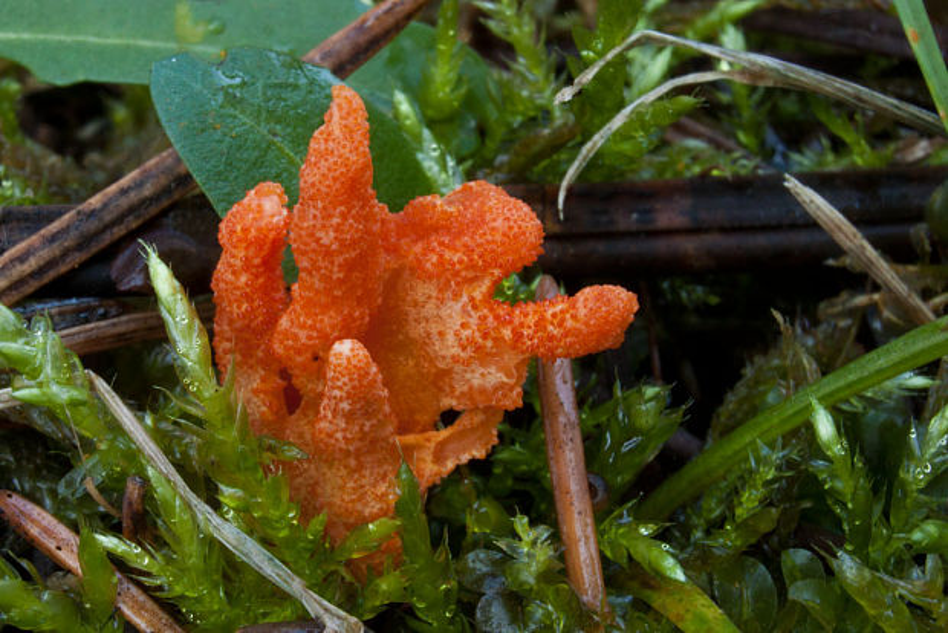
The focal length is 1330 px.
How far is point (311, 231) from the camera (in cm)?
6.8
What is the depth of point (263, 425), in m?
0.075
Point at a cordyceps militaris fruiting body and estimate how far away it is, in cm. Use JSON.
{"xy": [384, 324], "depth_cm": 7.4}
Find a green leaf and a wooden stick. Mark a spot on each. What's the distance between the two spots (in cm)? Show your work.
Green leaf: pixel (265, 126), depth ≈ 8.3 cm
Wooden stick: pixel (571, 471), depth ≈ 7.8 cm
Gap across the image ≈ 2.8 cm
Depth gap = 8.3 - 7.8 = 0.5 cm
Total distance = sqrt(gap across the image^2 + depth gap^2) = sqrt(2.8^2 + 0.5^2) = 2.8 cm
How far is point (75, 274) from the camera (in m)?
0.084
